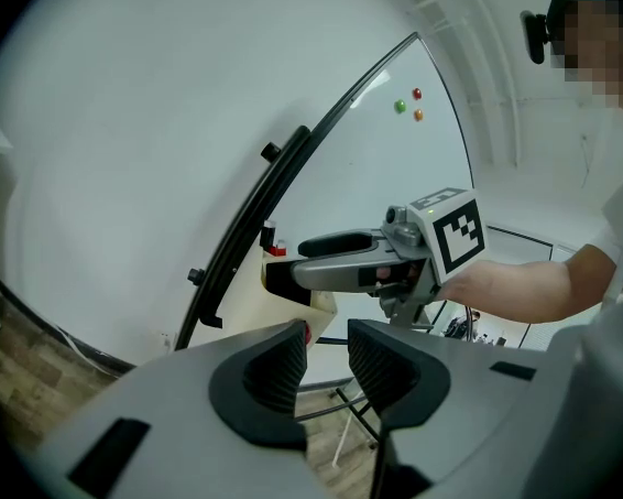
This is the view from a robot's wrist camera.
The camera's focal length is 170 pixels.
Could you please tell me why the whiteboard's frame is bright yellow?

The frame is actually black, not yellow.

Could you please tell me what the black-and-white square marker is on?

The marker is on the grey hand-held gripper that the person is holding.

Say how far the whiteboard at pixel (x=359, y=160) is from the spot at (x=317, y=286). Measure in millimeters. Just the number.

237

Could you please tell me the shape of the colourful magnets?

The colourful magnets are round.

